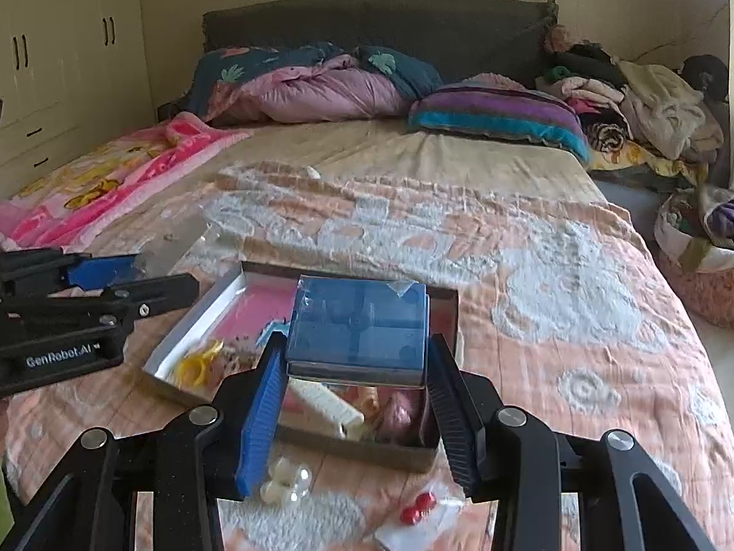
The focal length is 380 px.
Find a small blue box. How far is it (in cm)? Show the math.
Position in the image: (354, 329)
Edge pixels: (290, 328), (427, 334)
Size in pixels = √((427 − 290)² + (334 − 328)²) = 137 px
Real size ≈ 3.9 cm
Distance from the camera = focal length × real size / size in pixels = 380 × 3.9 / 137 = 10.8 cm
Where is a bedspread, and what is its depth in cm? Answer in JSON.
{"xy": [571, 318], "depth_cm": 44.0}
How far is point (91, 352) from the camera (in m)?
0.11
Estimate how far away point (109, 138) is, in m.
2.28
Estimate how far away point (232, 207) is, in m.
0.76
